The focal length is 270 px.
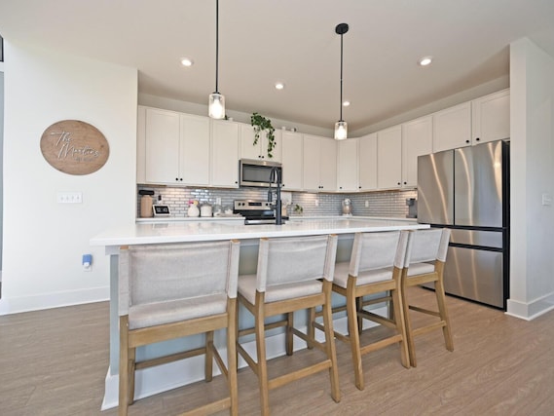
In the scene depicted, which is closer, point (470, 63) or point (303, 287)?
point (303, 287)

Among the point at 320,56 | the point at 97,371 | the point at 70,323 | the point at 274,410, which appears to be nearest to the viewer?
the point at 274,410

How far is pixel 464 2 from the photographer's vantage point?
2.06 meters

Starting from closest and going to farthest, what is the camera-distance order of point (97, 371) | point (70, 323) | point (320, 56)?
point (97, 371), point (70, 323), point (320, 56)

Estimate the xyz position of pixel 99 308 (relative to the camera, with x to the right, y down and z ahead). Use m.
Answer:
(-1.84, 1.04, 2.76)

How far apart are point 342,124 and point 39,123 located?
310 cm

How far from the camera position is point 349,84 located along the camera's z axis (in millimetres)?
3449

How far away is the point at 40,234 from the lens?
2777 mm

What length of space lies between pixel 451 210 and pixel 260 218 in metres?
2.59

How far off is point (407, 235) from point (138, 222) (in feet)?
9.58

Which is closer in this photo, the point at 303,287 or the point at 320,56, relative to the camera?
the point at 303,287

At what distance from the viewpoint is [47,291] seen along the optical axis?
2783 mm

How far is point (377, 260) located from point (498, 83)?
3252 mm

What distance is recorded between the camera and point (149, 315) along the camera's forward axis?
114 cm

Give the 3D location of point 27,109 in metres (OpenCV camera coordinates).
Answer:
(-2.55, -1.01, 2.72)

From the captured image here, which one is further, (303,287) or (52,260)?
(52,260)

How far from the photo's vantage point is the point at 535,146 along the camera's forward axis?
268 centimetres

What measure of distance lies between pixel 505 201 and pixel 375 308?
1.79 m

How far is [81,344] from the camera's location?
2043 millimetres

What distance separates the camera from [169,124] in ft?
12.1

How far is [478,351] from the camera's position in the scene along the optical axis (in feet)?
6.43

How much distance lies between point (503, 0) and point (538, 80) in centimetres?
120

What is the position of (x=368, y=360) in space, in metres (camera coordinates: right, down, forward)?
(0.64, 1.07, 1.86)
